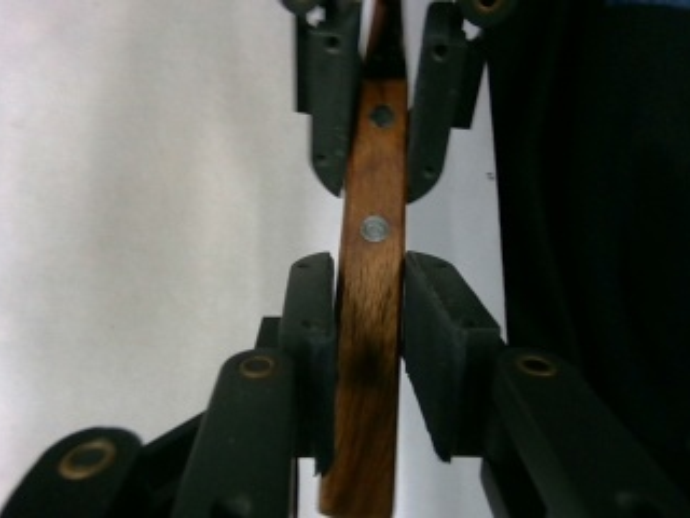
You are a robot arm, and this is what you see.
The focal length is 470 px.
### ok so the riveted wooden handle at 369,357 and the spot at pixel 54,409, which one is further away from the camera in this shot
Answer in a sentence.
The spot at pixel 54,409 is deeper.

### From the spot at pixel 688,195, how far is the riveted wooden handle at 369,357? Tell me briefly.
About 16.0cm.

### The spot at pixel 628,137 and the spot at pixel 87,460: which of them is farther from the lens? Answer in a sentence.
The spot at pixel 628,137 is farther.

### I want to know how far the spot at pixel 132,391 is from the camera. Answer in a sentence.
I'd say 16.8cm.

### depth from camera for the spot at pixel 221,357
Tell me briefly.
16.8cm from the camera.

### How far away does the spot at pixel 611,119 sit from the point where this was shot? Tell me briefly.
Estimated at 19.1cm.

